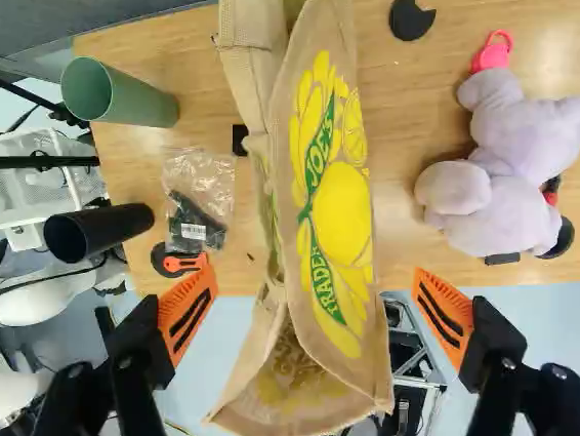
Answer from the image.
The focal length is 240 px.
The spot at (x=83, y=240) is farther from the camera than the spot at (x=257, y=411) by 23 cm.
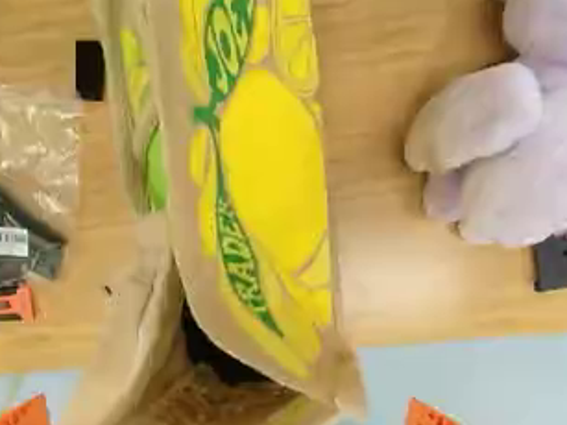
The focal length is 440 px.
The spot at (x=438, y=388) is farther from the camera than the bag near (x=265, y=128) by 85 cm.
